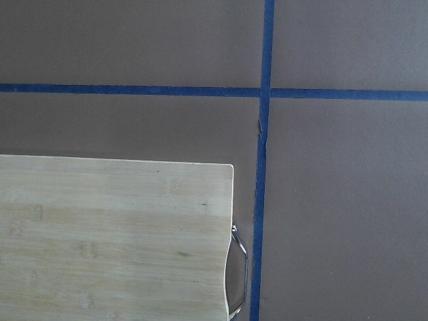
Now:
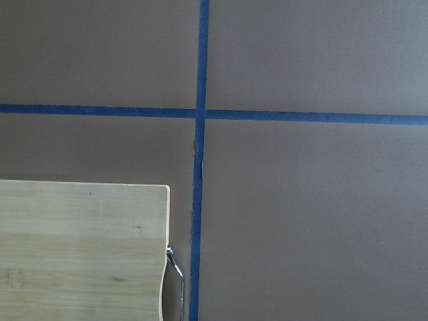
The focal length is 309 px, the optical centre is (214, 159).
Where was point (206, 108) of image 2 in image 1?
[271, 86]
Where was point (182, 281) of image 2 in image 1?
[246, 258]
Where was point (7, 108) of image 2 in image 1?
[77, 89]
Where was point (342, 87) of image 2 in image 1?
[416, 63]
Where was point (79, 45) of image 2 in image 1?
[144, 25]
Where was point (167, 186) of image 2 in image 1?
[232, 166]
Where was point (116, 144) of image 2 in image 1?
[181, 123]
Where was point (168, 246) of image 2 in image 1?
[233, 224]
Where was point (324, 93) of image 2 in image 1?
[396, 70]
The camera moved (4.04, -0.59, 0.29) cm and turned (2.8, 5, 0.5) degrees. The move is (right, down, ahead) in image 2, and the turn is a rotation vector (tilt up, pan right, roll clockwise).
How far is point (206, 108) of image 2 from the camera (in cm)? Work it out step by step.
In image 1: (271, 86)
Lens distortion: small
Without the rotation = (271, 86) rotated by (-2.8, -5, -0.5) degrees = (242, 102)
Parallax in x = 242 − 206 = 36 px
Pixels from centre = 242 − 214 = 28 px
Depth = (focal length × move right − pixels from centre × move ahead) ÷ parallax = (309 × 4.04 − 28 × 0.29) ÷ 36 = (1248.36 − 8.12) ÷ 36 = 1240.24 ÷ 36 = 34.5 cm
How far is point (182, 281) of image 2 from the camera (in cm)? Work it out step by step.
In image 1: (246, 258)
Lens distortion: small
Without the rotation = (246, 258) rotated by (-2.8, -5, -0.5) degrees = (220, 274)
Parallax in x = 220 − 182 = 38 px
Pixels from centre = 220 − 214 = 6 px
Depth = (focal length × move right − pixels from centre × move ahead) ÷ parallax = (309 × 4.04 − 6 × 0.29) ÷ 38 = (1248.36 − 1.74) ÷ 38 = 1246.62 ÷ 38 = 32.8 cm
